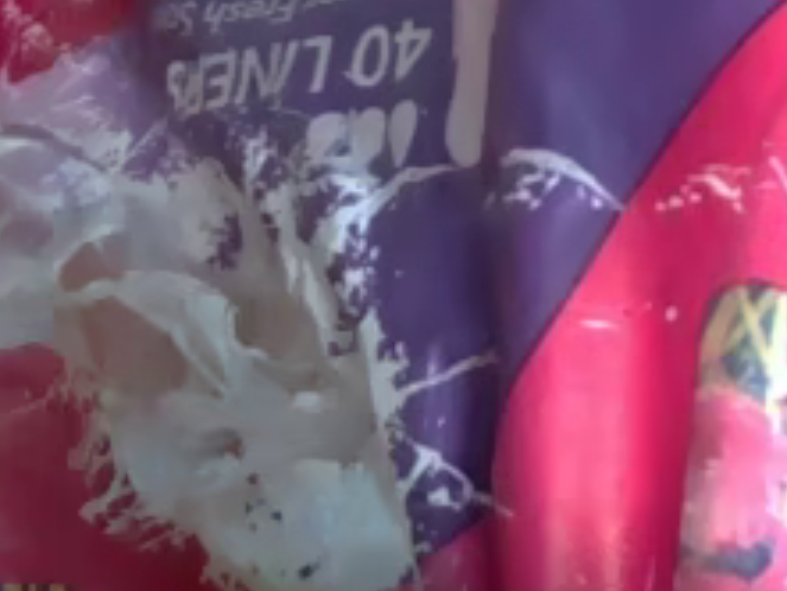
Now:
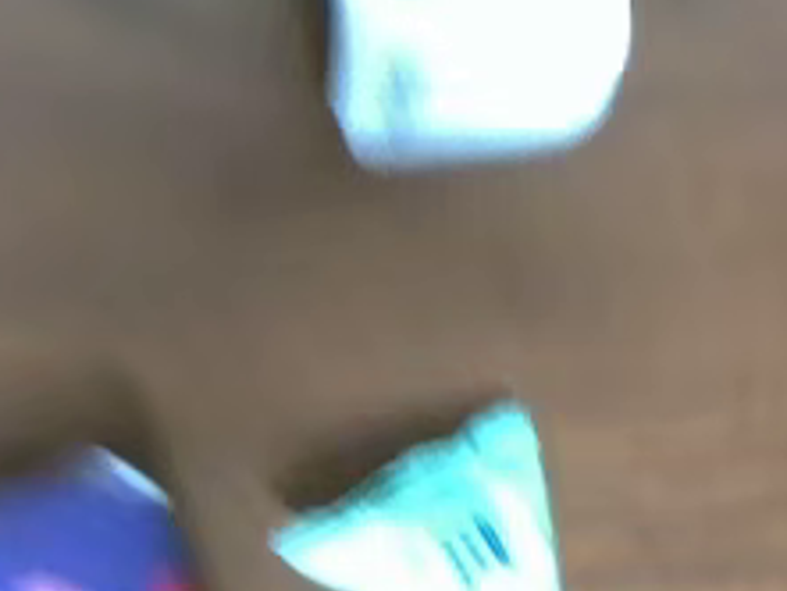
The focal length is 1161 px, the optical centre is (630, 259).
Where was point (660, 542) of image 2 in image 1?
hidden
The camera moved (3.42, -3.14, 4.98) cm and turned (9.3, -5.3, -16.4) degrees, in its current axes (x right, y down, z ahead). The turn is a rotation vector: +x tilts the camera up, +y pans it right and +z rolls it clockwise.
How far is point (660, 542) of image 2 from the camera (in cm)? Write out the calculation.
Same point in image 1: hidden, so can't triangulate
Depth by eye: about 35.7 cm
